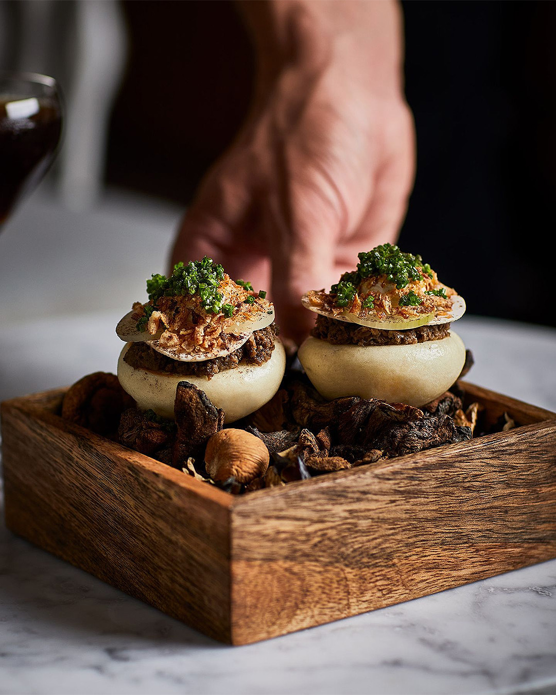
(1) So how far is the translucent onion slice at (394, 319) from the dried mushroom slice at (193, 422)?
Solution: Around 7.0cm, point to point.
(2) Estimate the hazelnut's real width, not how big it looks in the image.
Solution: roughly 1.8cm
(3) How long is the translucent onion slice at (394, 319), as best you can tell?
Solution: I'd put the translucent onion slice at (394, 319) at 4.8cm.
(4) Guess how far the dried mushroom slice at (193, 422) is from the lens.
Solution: It's about 37.4cm away.
